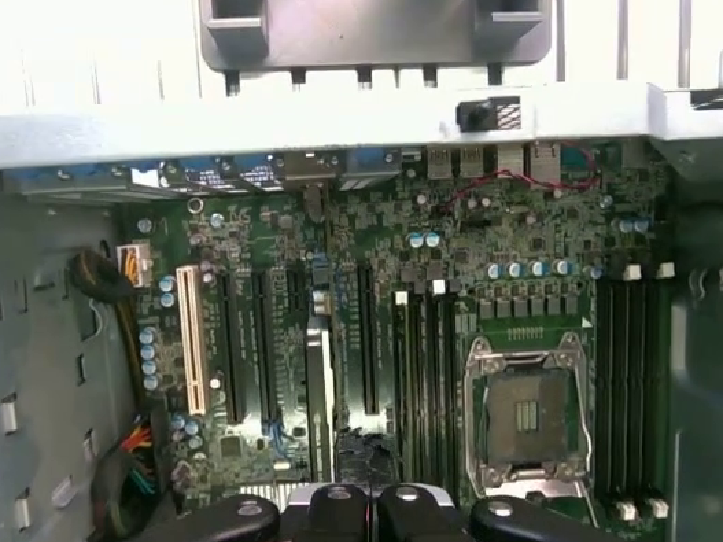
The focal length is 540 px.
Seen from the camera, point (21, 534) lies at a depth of 0.19 metres.
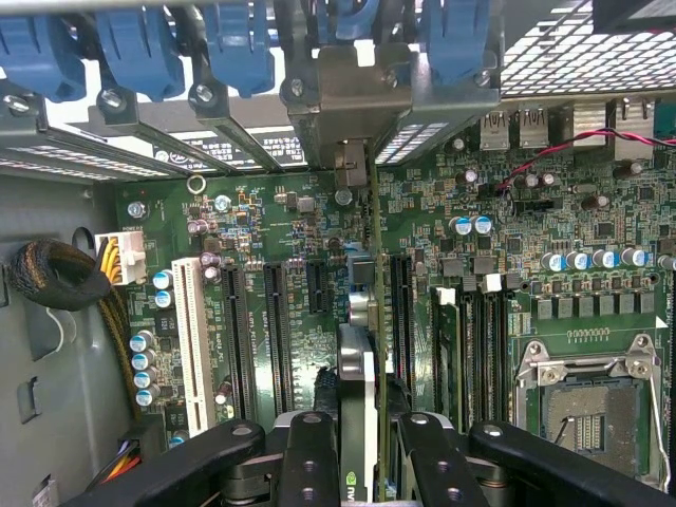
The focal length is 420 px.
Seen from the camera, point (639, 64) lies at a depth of 0.13 metres.
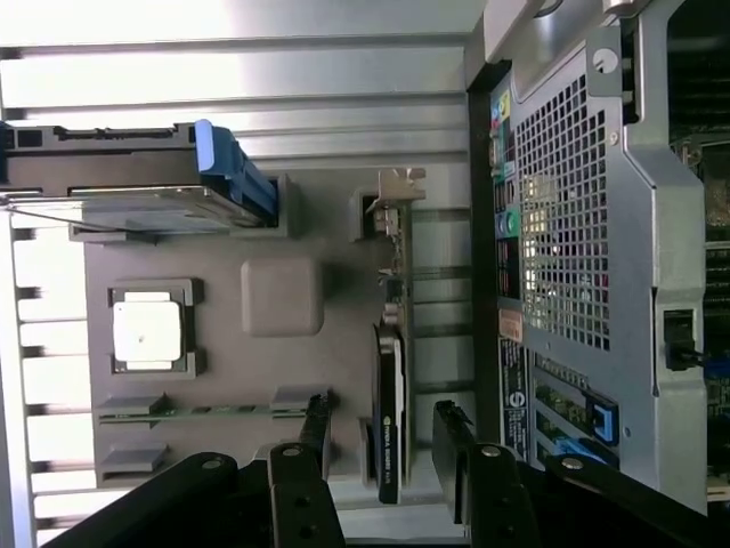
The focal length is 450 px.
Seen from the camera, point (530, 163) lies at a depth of 0.23 metres.
